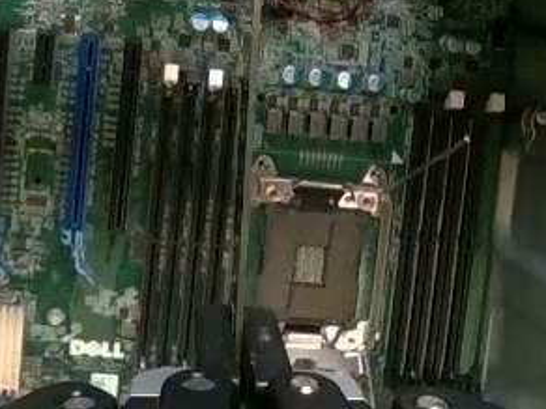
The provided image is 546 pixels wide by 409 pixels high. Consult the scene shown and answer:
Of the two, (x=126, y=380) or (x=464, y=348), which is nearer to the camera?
(x=126, y=380)

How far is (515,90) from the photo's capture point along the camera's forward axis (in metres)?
0.372

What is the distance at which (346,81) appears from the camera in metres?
0.355

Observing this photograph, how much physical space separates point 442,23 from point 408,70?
2.9cm

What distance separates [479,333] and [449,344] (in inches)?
0.67

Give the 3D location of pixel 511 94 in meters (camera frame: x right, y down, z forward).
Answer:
(0.116, -0.055, 0.374)

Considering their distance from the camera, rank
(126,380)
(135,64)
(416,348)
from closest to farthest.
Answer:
(135,64)
(126,380)
(416,348)

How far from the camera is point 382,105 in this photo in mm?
368

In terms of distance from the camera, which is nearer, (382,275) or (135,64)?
(135,64)

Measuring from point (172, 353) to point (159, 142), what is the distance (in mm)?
103

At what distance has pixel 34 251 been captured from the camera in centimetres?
34.7

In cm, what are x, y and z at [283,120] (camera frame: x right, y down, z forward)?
(0.4, -4.1, 35.8)

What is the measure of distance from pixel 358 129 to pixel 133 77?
111 millimetres

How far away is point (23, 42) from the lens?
330 millimetres

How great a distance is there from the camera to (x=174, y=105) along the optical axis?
1.133 feet

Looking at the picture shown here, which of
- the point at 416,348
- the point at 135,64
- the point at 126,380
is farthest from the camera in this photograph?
the point at 416,348

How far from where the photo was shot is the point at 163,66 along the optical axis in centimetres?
34.2

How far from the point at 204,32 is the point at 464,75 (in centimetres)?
13.1

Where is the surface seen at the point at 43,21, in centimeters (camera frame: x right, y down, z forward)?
(-10.7, -8.6, 33.0)

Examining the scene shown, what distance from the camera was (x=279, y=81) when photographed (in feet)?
1.165

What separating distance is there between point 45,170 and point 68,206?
0.021 m

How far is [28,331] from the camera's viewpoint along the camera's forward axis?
35.2 centimetres
